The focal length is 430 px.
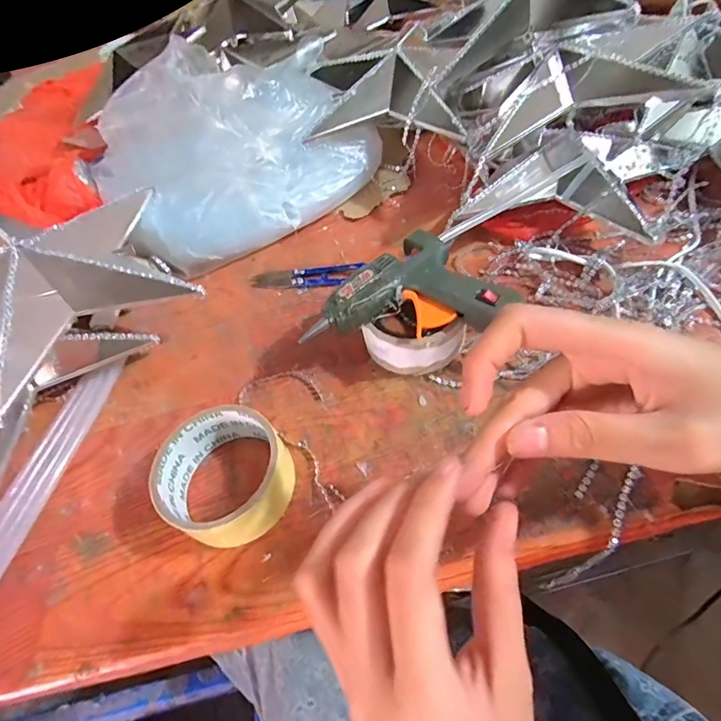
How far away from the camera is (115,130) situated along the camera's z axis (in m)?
0.504

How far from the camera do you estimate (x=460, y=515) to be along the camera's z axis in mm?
171

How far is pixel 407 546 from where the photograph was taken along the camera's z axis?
0.135 m

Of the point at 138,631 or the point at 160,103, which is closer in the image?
the point at 138,631

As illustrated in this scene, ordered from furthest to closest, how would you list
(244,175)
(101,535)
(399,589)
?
1. (244,175)
2. (101,535)
3. (399,589)

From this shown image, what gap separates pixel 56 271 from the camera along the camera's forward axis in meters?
0.348

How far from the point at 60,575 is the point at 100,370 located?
0.174 metres

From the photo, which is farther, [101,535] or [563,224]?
[563,224]

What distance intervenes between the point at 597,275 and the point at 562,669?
0.328 metres

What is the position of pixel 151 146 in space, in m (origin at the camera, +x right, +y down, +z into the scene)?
(-0.238, -0.244, 0.491)

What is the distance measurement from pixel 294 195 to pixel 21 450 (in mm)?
338

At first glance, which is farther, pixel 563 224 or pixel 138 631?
pixel 563 224

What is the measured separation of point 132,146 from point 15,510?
1.311 ft

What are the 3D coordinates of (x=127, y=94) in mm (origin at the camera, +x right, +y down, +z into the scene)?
(-260, -297, 482)

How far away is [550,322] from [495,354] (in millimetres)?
23

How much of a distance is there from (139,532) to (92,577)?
0.038 meters

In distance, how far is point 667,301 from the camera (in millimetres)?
351

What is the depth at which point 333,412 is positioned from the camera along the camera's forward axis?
340 mm

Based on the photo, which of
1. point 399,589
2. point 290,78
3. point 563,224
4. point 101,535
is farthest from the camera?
point 290,78

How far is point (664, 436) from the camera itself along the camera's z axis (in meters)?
0.145

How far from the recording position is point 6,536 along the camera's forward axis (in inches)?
12.57

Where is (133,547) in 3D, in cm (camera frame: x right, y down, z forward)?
(-15.8, 13.1, 30.1)

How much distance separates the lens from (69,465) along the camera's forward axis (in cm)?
35.0
